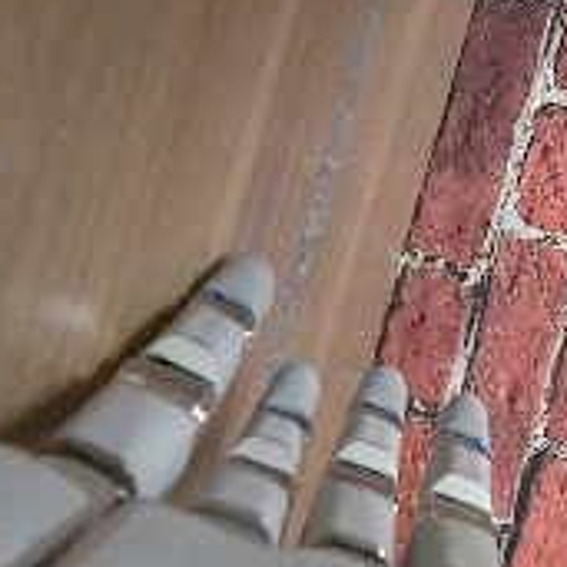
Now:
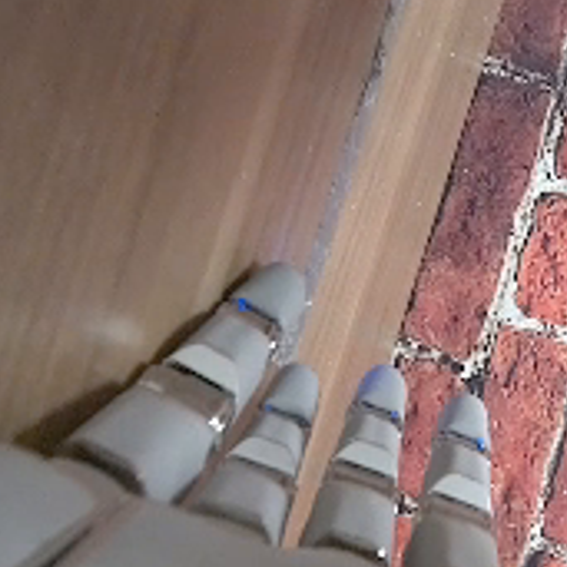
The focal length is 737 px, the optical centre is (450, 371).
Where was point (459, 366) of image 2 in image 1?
[463, 274]
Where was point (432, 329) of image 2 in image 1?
[437, 239]
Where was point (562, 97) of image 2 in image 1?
[560, 9]
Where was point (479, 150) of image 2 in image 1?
[479, 64]
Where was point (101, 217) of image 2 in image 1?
out of view
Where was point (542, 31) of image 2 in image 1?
out of view
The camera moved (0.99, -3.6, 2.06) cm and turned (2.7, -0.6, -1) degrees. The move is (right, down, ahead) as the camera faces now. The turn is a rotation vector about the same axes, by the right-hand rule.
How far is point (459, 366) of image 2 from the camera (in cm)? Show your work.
Match in image 1: (463, 274)
Lens distortion: small, but non-square pixels can throw off triangulation
Depth ≈ 51.8 cm
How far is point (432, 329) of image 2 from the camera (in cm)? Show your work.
Match in image 1: (437, 239)
Lens distortion: small, but non-square pixels can throw off triangulation
Depth ≈ 51.7 cm
